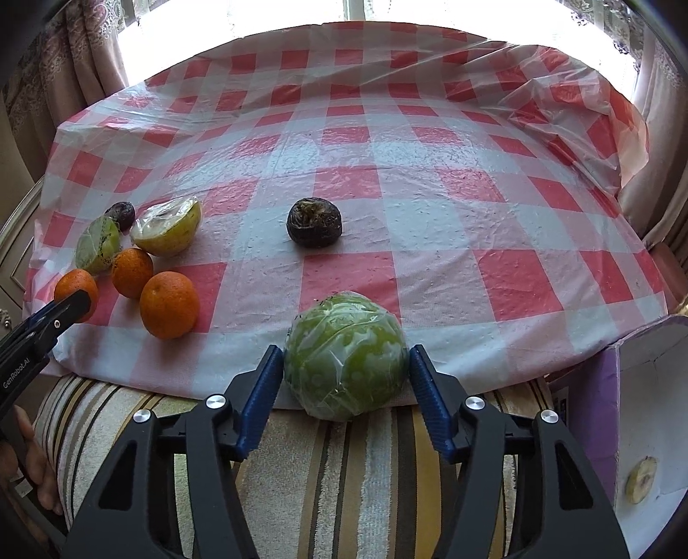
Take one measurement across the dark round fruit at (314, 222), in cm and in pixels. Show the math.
Real size ≈ 3.6 cm
Edge pixels: (286, 222), (341, 222)
Size in the image = 341 - 286 = 55 px
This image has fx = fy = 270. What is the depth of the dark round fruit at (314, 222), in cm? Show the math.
Distance from the camera = focal length * real size / size in the image = 270 * 3.6 / 55 = 17.7 cm
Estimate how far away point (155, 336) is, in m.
0.128
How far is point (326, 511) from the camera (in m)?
0.073
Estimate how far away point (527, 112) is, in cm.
29.3
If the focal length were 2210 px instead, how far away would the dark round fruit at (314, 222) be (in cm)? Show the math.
Distance from the camera = focal length * real size / size in the image = 2210 * 3.6 / 55 = 144.7 cm
